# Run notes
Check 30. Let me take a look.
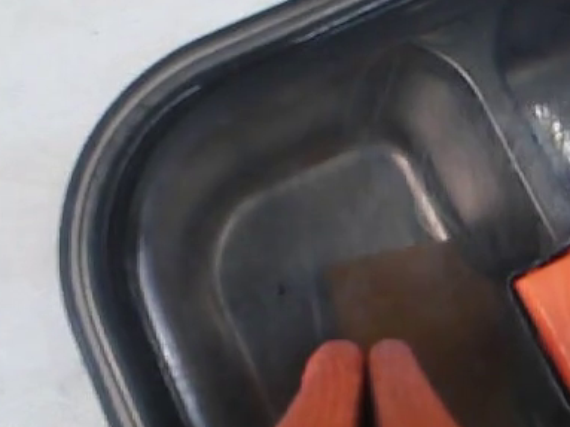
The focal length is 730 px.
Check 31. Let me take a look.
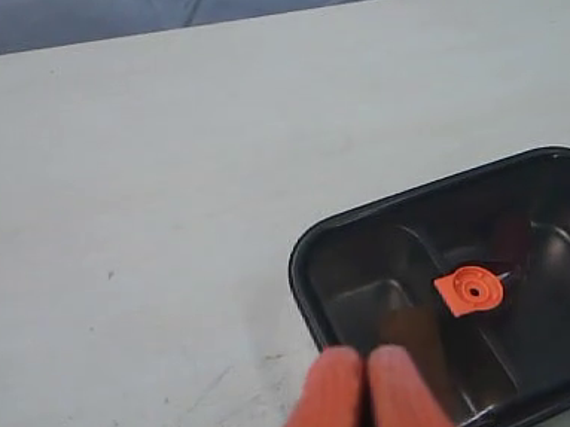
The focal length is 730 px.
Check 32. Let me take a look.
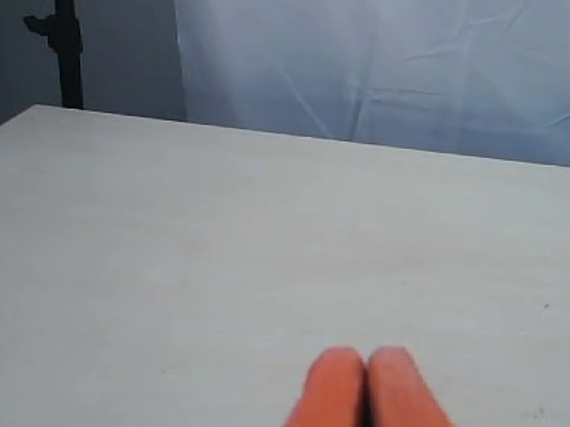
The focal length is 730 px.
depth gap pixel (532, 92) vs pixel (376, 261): 185 mm
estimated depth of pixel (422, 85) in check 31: 592 mm
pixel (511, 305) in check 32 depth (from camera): 467 mm
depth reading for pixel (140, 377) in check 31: 437 mm
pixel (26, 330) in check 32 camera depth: 450 mm
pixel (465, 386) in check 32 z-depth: 402 mm
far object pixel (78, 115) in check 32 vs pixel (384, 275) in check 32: pixel (78, 115) in check 32
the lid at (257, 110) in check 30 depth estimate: 157 mm
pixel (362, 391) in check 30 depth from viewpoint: 100 mm
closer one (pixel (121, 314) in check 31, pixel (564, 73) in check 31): pixel (121, 314) in check 31
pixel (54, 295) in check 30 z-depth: 172 mm
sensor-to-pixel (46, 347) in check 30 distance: 171 mm
